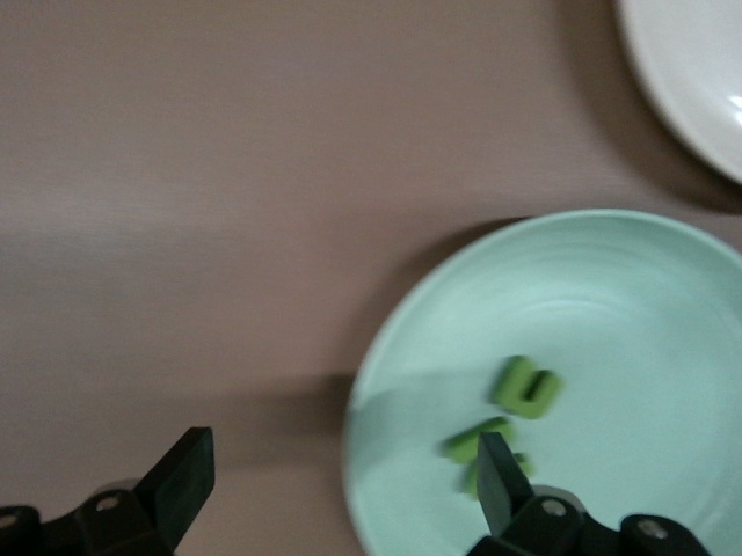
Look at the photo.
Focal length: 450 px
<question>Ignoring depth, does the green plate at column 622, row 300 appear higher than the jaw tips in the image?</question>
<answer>yes</answer>
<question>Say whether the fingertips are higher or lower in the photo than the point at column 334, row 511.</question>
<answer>higher</answer>
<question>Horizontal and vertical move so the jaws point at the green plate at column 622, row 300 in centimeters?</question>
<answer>right by 11.9 and up by 5.1</answer>
